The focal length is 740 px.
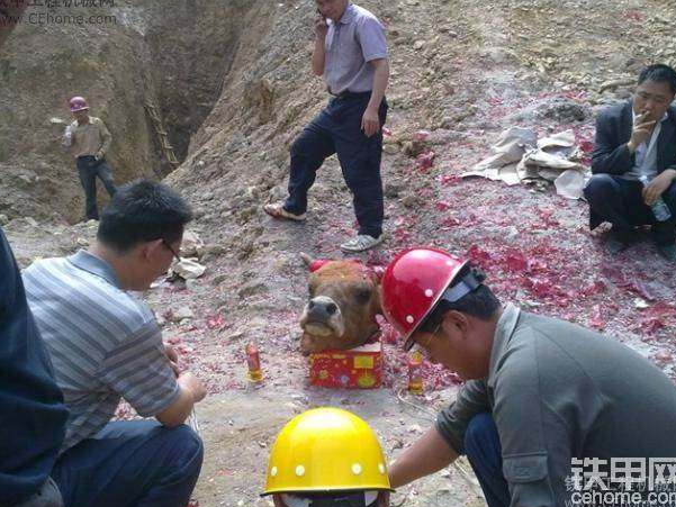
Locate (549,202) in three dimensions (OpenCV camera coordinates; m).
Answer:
(1.81, -0.43, 6.30)

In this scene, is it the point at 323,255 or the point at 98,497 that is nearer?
the point at 98,497

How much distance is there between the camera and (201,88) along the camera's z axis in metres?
15.9

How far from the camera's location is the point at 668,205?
5400 millimetres

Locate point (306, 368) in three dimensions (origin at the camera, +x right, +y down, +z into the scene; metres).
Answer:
(-0.21, 0.76, 4.89)

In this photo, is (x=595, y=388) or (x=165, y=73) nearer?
(x=595, y=388)

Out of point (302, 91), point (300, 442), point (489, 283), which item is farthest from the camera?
point (302, 91)

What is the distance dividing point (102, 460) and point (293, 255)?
12.7 feet

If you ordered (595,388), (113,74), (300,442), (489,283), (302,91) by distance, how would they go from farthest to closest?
(113,74), (302,91), (489,283), (300,442), (595,388)

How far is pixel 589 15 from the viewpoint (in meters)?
9.64

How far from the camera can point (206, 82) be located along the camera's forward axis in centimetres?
1585

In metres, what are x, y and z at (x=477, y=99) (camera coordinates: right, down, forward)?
(1.53, -1.69, 8.08)

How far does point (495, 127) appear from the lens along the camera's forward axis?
759 cm

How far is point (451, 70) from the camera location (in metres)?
8.65

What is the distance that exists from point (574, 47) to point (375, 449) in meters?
7.61

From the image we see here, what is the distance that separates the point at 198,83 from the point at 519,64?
355 inches

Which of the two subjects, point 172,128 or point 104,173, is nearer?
point 104,173

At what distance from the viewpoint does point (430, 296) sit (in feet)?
7.50

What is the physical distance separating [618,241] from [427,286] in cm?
392

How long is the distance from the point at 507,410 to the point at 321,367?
8.85 feet

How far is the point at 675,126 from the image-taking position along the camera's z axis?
17.8 ft

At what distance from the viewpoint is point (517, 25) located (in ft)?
31.3

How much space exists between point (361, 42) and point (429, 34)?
172 inches
